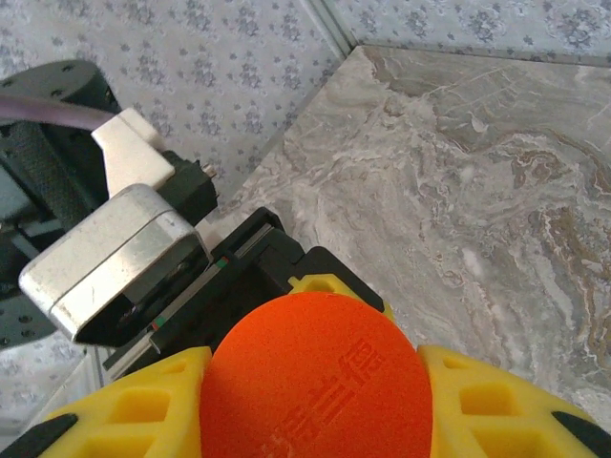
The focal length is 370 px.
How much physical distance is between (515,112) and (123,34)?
1.825ft

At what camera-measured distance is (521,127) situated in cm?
41.5

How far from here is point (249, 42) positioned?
0.658 metres

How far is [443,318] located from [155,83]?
0.557m

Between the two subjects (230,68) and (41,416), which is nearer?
(41,416)

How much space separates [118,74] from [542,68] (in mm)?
590

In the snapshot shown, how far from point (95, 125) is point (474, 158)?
407mm

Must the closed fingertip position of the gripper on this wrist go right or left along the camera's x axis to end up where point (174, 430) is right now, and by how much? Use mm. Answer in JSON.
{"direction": "left", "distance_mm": 24}

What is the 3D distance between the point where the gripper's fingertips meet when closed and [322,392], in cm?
1.9

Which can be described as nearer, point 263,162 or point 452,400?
point 452,400

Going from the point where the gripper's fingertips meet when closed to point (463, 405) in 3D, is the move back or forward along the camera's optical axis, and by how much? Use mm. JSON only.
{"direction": "back", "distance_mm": 23}

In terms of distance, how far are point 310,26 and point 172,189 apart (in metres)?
0.699

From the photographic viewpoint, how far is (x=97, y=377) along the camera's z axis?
66.3 cm

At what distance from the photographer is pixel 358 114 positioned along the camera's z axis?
596mm

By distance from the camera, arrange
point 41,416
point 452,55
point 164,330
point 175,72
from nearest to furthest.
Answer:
point 41,416, point 164,330, point 452,55, point 175,72

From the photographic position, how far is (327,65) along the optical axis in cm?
75.7

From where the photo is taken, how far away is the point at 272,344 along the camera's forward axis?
0.259 ft

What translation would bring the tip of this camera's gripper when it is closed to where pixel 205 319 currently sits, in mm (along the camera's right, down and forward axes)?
(-43, 2, 63)

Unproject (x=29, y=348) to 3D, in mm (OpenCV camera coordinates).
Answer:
(-515, 222, 685)

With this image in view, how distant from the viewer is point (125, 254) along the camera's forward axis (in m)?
0.096

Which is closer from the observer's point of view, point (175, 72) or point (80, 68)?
point (80, 68)

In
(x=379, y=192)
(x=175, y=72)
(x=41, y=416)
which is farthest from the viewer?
(x=175, y=72)

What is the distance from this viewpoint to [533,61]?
1.476ft

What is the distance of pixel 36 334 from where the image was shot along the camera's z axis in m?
0.186

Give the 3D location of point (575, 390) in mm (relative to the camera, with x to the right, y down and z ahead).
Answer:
(202, 122, 278)

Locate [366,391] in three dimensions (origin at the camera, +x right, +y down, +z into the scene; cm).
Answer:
(1.2, 3.3, 7.5)

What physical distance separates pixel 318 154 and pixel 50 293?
540 mm
